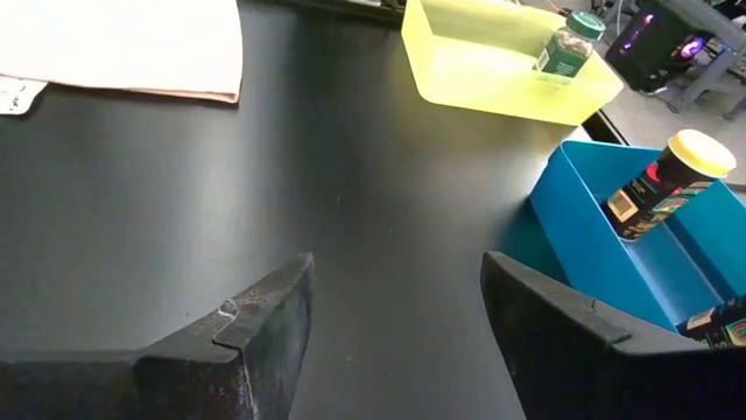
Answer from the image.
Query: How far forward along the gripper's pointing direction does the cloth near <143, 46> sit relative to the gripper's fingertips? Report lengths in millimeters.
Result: Approx. 298 mm
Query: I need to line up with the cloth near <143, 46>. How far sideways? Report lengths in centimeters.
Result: 23.0 cm to the left
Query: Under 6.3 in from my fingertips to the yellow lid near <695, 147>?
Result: No
